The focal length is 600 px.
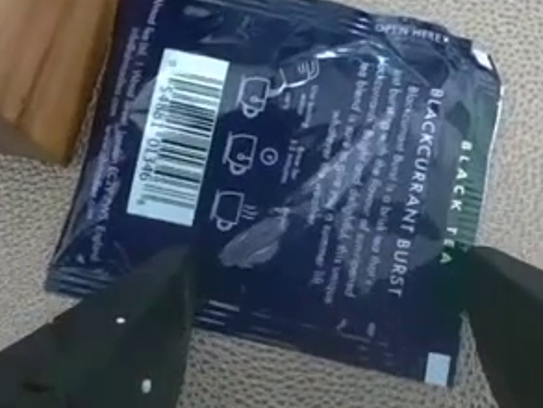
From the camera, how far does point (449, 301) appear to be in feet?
0.332

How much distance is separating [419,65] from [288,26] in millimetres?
24

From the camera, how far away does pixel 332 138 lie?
0.331 ft

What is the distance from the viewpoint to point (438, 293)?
3.98 inches

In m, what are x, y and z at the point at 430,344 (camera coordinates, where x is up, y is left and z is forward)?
(-0.023, -0.027, 0.101)

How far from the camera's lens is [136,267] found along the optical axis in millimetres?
98

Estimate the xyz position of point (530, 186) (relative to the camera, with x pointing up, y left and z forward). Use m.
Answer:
(0.003, -0.048, 0.110)

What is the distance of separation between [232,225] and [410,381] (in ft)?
0.131

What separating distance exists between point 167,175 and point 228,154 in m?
0.011

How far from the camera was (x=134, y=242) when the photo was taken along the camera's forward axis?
0.322ft

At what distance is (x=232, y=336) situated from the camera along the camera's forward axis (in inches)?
3.93

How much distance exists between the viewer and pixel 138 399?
3.07 inches

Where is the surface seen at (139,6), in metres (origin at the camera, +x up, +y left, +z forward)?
(0.034, 0.023, 0.103)

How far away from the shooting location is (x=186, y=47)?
10.2 centimetres

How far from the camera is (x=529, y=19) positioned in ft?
0.378

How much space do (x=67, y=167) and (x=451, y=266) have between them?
0.225 feet

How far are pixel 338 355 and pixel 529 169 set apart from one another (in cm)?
4.9

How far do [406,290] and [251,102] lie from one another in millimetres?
41
